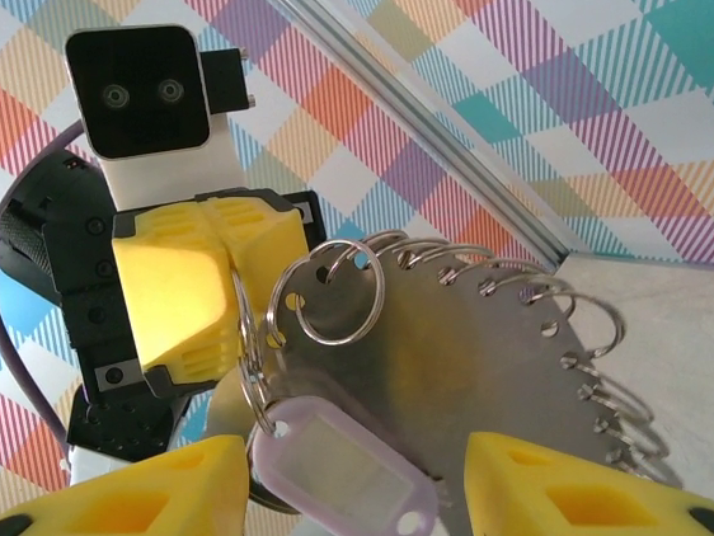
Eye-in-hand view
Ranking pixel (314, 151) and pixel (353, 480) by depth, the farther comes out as pixel (314, 151).
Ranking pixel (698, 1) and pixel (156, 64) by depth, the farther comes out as pixel (698, 1).
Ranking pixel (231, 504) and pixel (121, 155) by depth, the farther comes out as pixel (121, 155).
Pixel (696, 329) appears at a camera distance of 60 cm.
